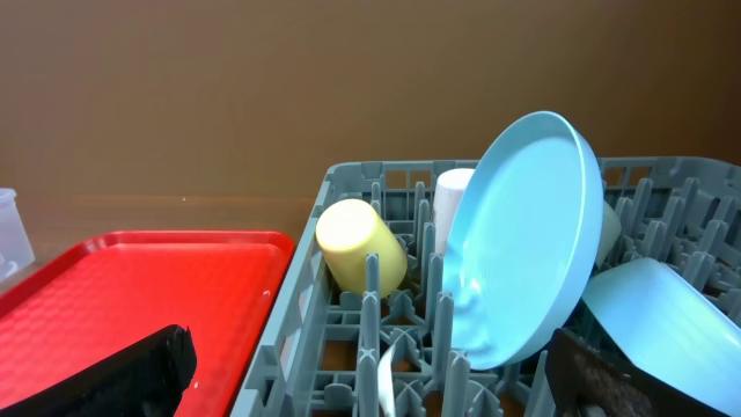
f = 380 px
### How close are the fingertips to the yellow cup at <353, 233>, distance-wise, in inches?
about 8.6 in

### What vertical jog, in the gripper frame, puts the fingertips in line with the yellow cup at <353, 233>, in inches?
down 3.1 in

